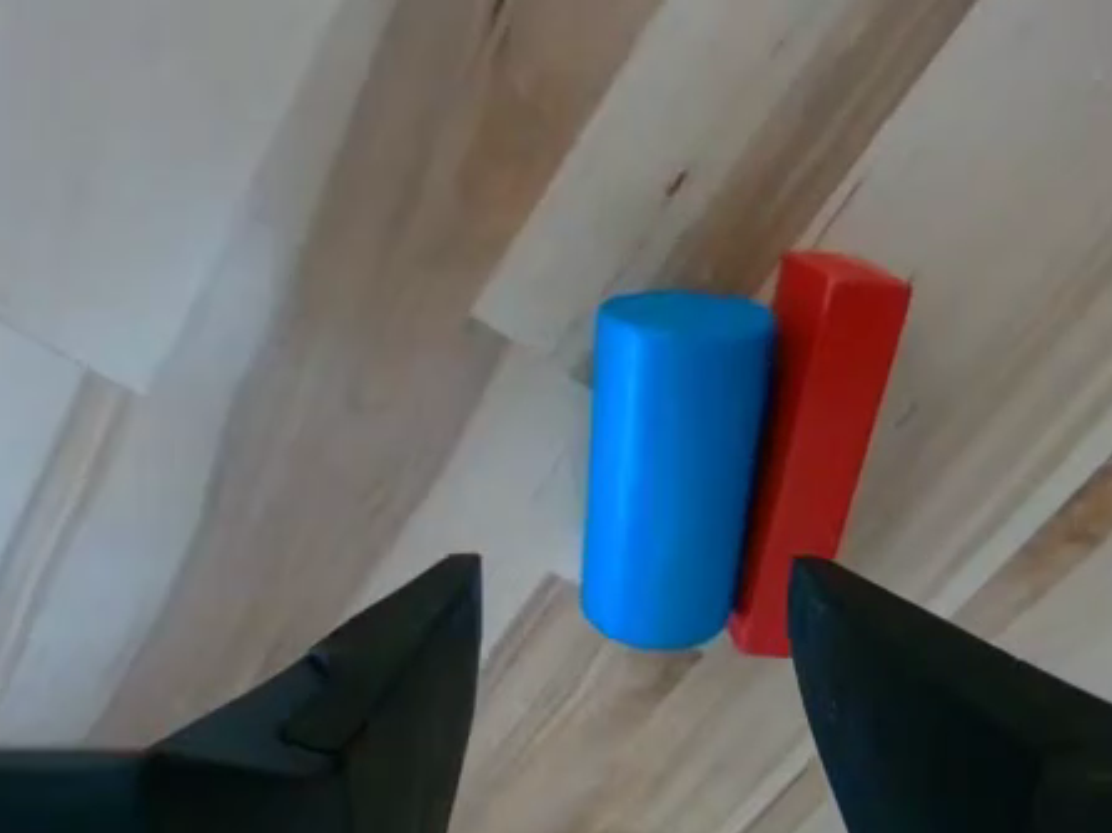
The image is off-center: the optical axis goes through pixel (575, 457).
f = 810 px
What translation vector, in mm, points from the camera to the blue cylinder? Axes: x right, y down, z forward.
(18, -16, 132)
